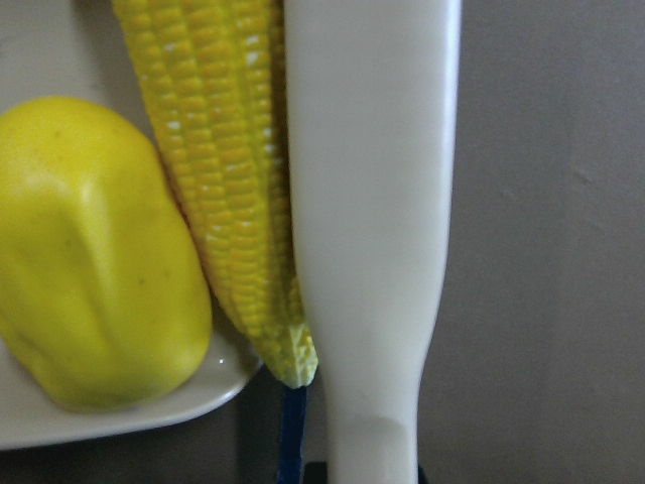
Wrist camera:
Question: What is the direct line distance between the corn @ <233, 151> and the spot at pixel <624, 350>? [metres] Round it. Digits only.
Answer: 0.19

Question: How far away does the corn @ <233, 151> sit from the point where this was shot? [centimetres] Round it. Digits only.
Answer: 12

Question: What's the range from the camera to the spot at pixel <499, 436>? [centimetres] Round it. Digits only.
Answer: 21

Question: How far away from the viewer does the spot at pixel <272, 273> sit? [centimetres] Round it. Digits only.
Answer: 13

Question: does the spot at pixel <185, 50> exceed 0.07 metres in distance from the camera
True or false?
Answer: True.

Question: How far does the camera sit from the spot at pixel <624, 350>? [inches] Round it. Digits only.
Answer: 8

